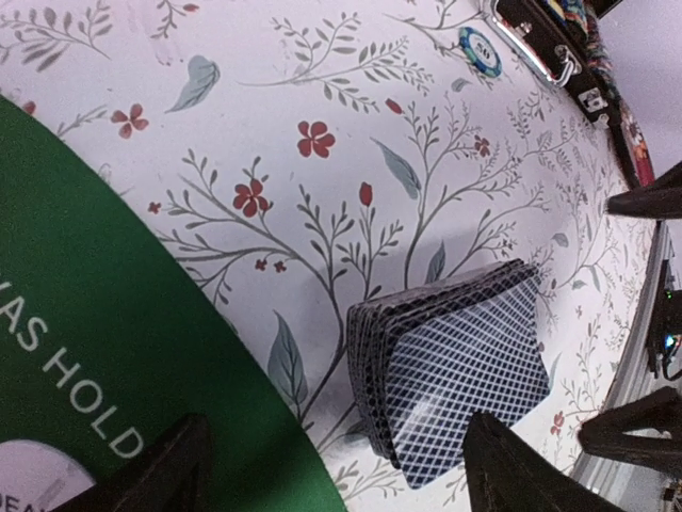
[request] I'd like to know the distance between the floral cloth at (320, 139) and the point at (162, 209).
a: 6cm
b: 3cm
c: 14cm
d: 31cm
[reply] a
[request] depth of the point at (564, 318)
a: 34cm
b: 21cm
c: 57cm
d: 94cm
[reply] b
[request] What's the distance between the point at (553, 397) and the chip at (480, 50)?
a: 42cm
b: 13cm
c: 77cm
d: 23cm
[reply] d
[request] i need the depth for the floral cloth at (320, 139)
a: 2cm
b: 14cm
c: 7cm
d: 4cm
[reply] b
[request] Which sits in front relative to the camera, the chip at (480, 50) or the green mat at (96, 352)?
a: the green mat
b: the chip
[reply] a
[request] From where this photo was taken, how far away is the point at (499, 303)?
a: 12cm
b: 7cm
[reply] a
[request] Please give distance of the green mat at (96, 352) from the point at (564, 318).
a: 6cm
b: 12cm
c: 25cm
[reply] c
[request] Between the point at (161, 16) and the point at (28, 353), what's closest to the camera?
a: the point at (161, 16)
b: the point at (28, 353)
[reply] b
